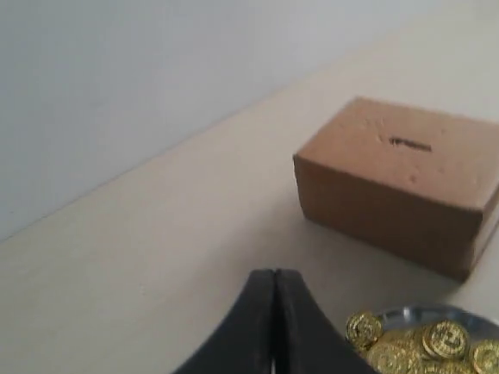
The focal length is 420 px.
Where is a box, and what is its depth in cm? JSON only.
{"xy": [414, 181], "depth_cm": 38.8}
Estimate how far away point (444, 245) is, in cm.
39.6
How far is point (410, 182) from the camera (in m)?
0.39
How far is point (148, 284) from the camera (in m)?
0.50
